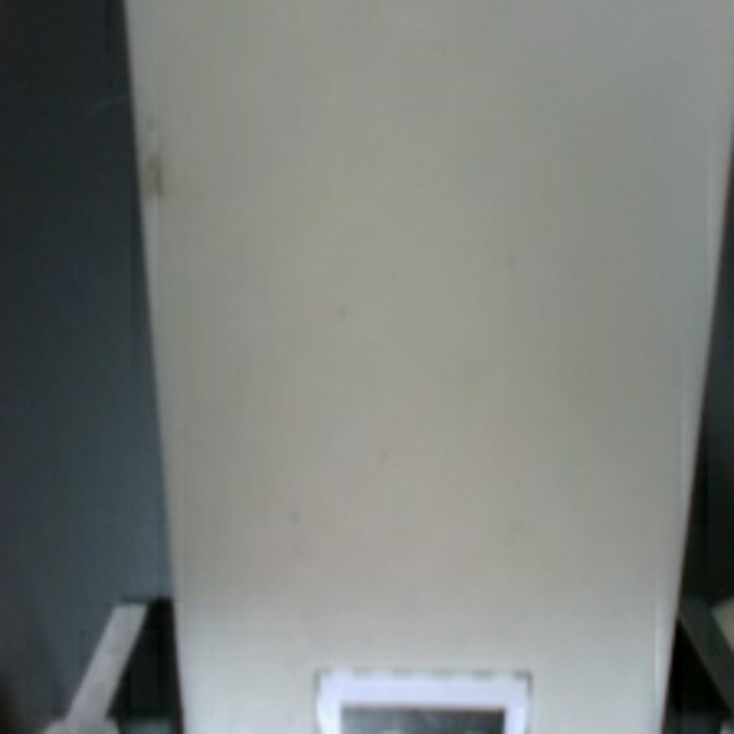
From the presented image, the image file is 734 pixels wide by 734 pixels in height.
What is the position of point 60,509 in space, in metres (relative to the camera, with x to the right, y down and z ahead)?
(-0.121, 0.032, 0.201)

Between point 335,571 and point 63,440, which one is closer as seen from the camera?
point 335,571

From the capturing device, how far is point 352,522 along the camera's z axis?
6.7cm

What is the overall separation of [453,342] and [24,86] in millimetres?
175

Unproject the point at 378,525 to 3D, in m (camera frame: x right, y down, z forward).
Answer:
(0.001, 0.012, 0.067)

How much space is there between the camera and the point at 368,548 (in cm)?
6.8

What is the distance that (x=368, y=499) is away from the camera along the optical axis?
0.066 meters

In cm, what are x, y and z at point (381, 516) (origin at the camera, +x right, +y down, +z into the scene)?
(0.1, 1.1, 6.7)

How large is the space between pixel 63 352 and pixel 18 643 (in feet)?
0.250

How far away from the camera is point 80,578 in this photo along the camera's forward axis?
20.7 cm

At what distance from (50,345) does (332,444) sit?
168 millimetres

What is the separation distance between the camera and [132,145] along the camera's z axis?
17.8 cm

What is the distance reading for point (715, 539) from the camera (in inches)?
8.99

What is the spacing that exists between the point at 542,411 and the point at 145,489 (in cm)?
17.8

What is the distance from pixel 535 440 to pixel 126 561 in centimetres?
19.0

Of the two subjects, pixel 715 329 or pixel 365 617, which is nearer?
pixel 365 617

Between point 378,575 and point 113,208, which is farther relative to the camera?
point 113,208

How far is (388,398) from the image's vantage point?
6.4 cm

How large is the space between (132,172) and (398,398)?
15.0 centimetres

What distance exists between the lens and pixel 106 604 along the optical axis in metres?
0.210

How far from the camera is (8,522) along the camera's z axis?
20.0 centimetres
